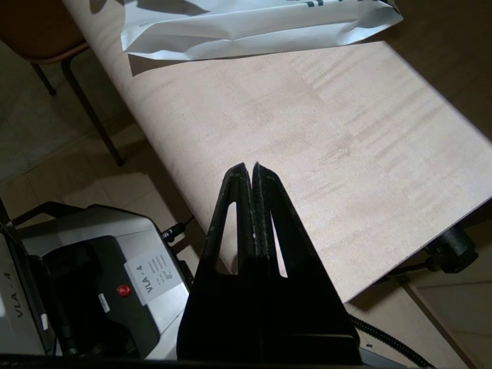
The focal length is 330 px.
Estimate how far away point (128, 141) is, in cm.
116.4
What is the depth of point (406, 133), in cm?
25.3
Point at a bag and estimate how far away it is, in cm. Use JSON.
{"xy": [251, 25], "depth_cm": 26.7}
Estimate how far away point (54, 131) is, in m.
1.20
